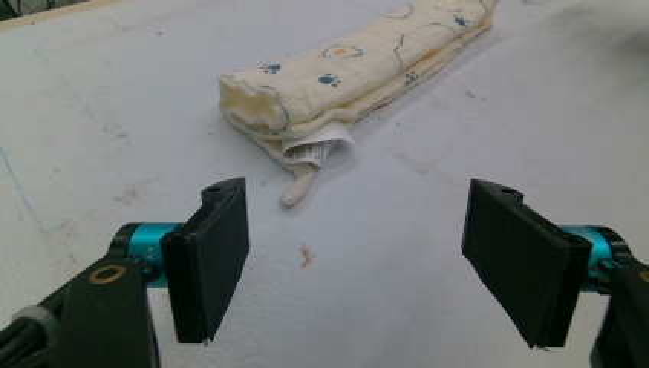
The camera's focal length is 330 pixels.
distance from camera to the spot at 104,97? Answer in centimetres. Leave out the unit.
24.6
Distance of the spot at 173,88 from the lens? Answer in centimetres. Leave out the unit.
25.6
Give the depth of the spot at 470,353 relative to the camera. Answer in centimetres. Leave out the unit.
14.0
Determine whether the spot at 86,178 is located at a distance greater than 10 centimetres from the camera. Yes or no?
yes
